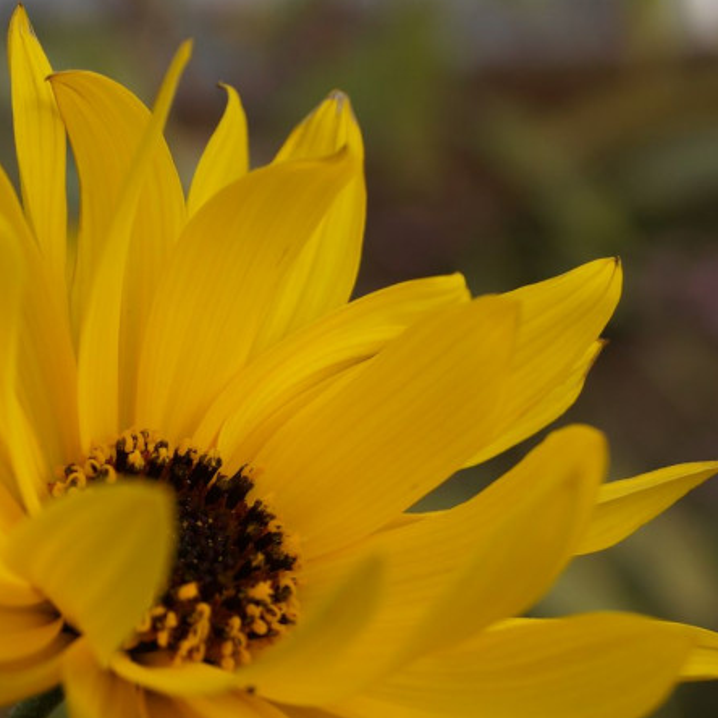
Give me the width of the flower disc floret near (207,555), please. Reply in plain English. Approximately 1.9 cm.
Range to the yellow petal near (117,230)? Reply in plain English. 13.8 cm or so.
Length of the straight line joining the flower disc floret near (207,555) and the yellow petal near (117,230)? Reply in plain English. They're about 3.0 cm apart.
